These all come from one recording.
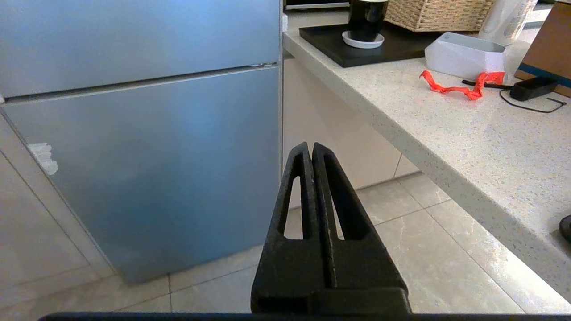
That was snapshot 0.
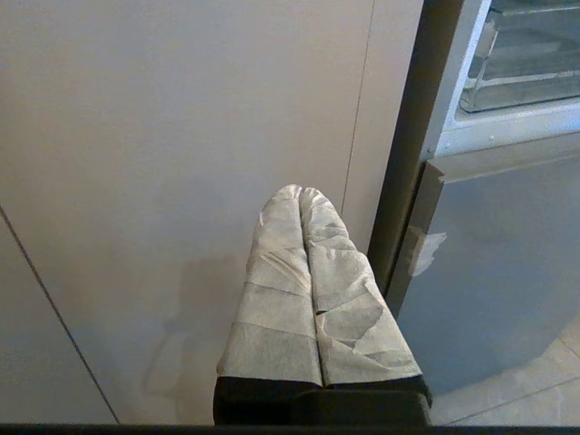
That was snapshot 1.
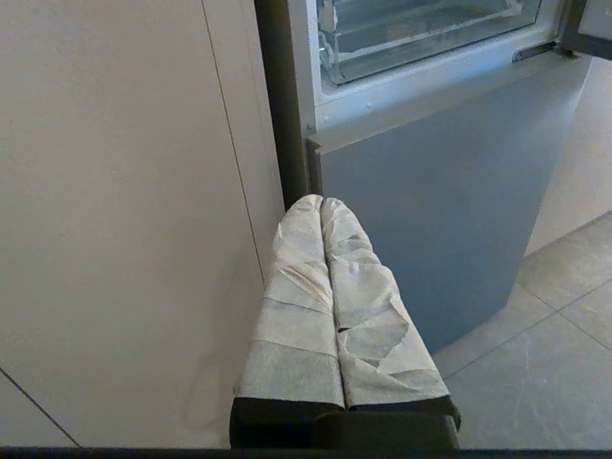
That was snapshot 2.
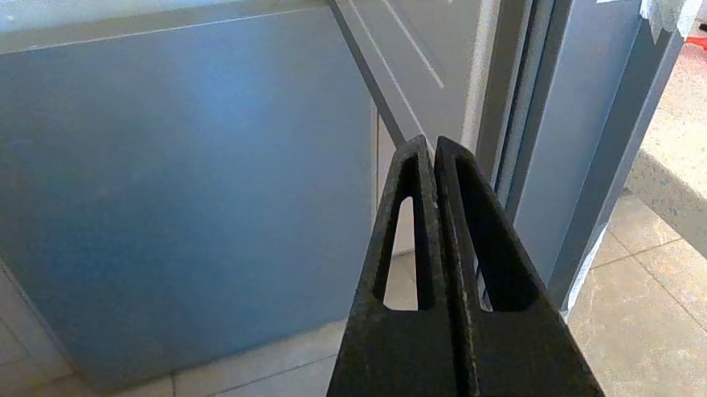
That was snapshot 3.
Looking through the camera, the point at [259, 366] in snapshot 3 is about 45 inches away.
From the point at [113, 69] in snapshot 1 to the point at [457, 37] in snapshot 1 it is 15 inches.
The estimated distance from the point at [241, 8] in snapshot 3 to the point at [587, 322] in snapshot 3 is 40 inches.
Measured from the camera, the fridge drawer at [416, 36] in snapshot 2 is 25 inches away.
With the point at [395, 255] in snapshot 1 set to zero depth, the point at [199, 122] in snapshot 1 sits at -10 inches.
